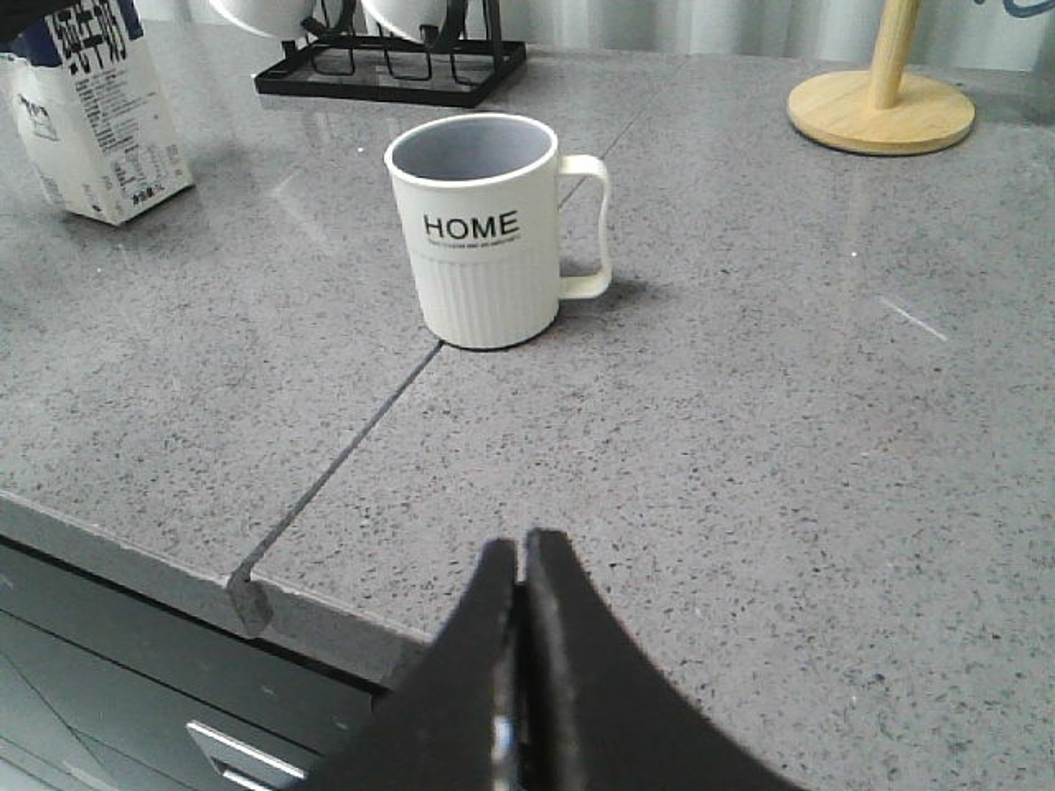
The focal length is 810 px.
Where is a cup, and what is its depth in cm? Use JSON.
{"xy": [473, 248], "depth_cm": 38.0}
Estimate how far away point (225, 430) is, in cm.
39.1
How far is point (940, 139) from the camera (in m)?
0.550
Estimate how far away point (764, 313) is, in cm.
43.0
